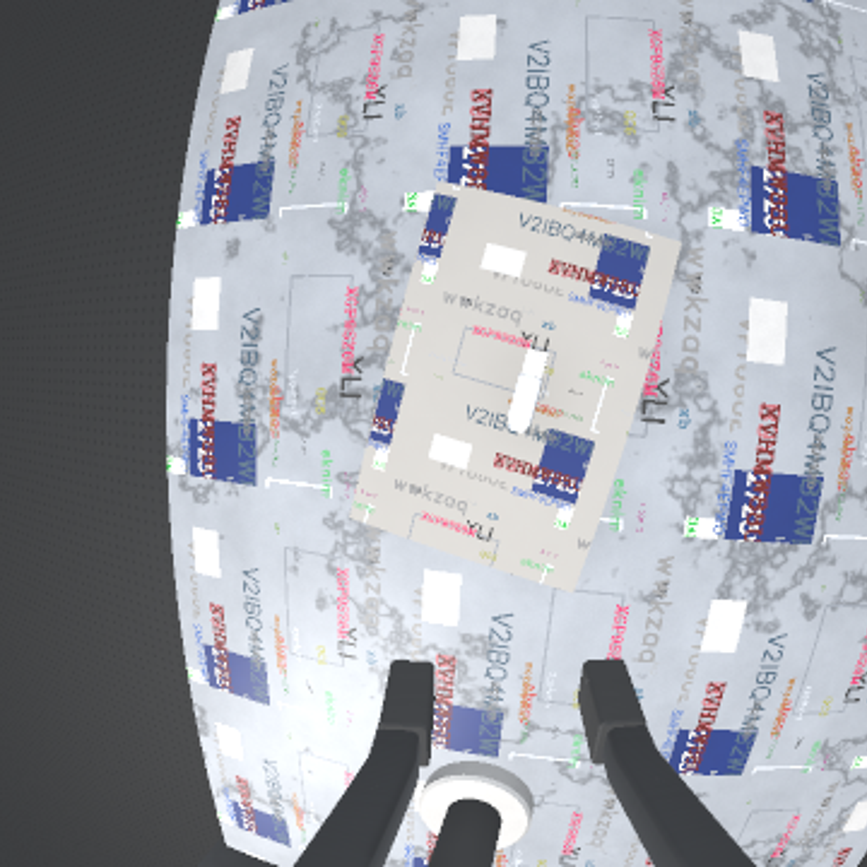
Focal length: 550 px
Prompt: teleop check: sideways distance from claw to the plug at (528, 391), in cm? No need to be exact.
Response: 2 cm right.

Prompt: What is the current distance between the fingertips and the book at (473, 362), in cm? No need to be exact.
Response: 23 cm.

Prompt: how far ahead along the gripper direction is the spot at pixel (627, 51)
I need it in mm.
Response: 248 mm.

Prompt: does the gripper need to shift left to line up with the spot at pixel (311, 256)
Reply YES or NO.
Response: YES.

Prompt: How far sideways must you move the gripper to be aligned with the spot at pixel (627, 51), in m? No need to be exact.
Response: 0.09 m right.

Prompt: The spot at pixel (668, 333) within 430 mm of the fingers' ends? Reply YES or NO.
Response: YES.

